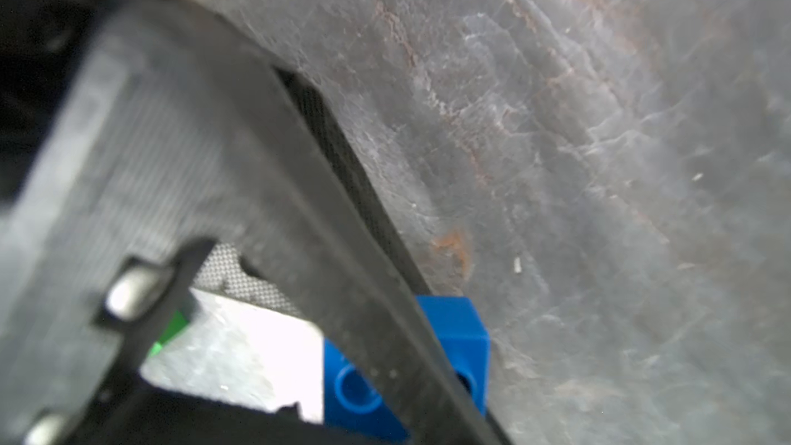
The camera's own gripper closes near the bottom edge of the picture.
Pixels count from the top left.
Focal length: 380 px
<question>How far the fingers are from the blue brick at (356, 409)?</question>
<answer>3 cm</answer>
